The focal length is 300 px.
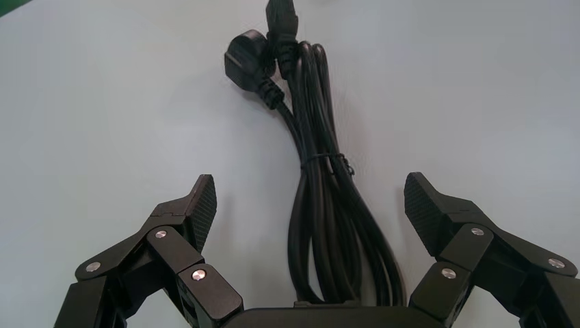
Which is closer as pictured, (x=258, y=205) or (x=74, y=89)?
(x=258, y=205)

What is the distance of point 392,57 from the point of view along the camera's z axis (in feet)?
0.772

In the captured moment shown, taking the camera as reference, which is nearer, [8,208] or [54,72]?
[8,208]

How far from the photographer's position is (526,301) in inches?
3.74

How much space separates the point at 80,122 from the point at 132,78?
0.193 ft

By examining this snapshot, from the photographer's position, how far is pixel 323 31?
0.845 feet

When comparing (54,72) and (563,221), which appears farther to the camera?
(54,72)

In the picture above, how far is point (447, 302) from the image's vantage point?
0.246ft

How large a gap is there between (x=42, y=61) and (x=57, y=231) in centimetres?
20.3

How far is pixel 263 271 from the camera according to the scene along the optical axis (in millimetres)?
180

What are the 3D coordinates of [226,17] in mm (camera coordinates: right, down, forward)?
(-61, -141, 277)

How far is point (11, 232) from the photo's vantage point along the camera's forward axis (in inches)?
8.74

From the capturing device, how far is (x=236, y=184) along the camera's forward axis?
207 millimetres

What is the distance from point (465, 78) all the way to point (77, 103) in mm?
325

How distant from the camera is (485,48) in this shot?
223mm

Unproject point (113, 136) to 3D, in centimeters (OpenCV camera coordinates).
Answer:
(-14.7, -2.6, 24.4)

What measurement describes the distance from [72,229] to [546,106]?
34.3 centimetres
